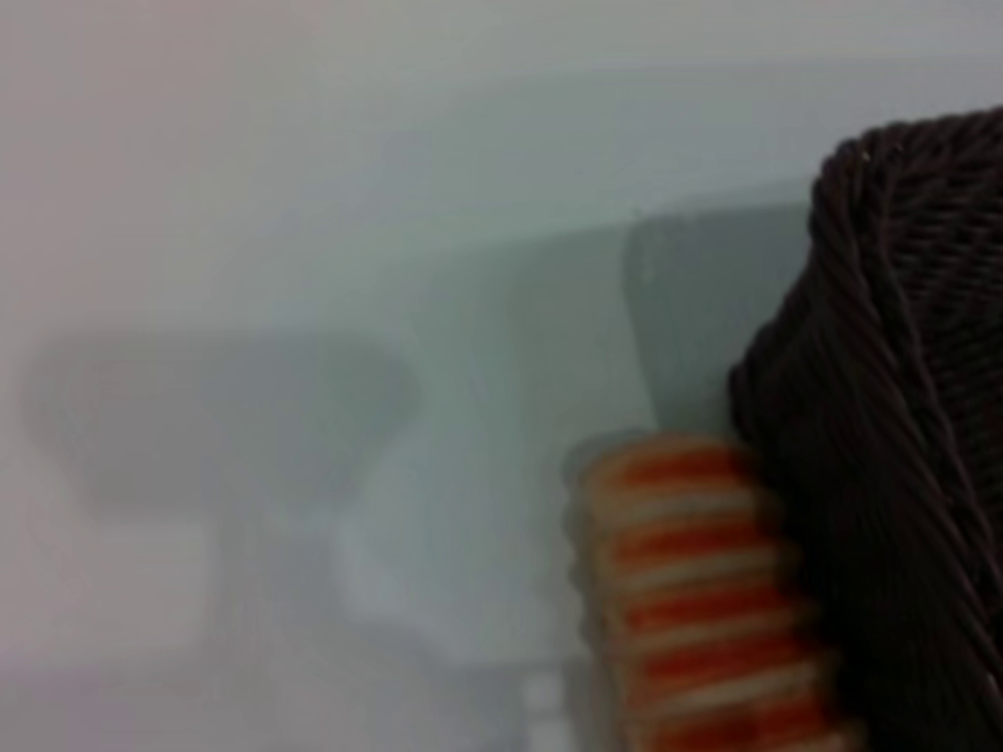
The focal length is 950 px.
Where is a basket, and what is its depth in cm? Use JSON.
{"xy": [869, 390], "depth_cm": 20.6}
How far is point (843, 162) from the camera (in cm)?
22.6
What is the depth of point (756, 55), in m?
0.359
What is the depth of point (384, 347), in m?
0.279
